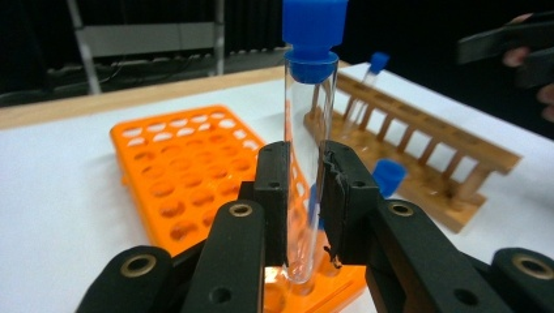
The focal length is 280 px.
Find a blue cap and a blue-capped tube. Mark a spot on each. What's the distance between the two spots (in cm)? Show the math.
Blue cap: pixel (390, 172), depth ≈ 15.2 cm
Blue-capped tube: pixel (312, 16), depth ≈ 5.6 cm
Difference in the image plane ≈ 6.4 cm
Depth difference = 15.2 - 5.6 = 9.6 cm
Total distance = sqrt(difference in the image plane^2 + depth difference^2) = sqrt(6.4^2 + 9.6^2) = 11.5 cm
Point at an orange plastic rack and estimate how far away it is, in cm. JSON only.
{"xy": [187, 150], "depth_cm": 25.7}
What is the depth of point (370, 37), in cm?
131.4
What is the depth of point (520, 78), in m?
0.21
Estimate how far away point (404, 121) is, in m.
0.29
